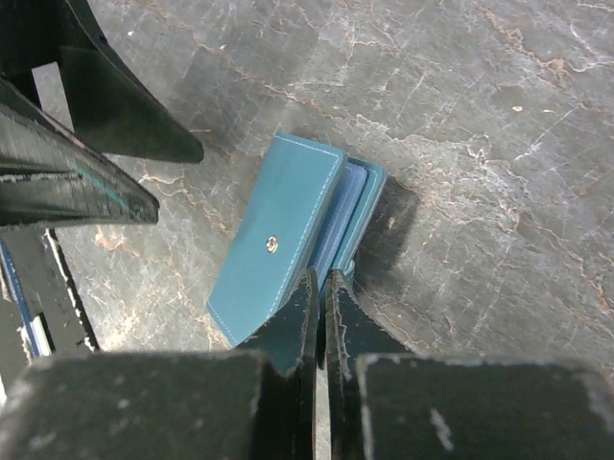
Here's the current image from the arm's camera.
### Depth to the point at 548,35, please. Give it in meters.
~0.172m

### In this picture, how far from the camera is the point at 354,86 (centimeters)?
~22.0cm

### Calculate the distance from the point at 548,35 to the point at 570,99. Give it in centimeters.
~3.1cm

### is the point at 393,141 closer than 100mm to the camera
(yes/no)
no

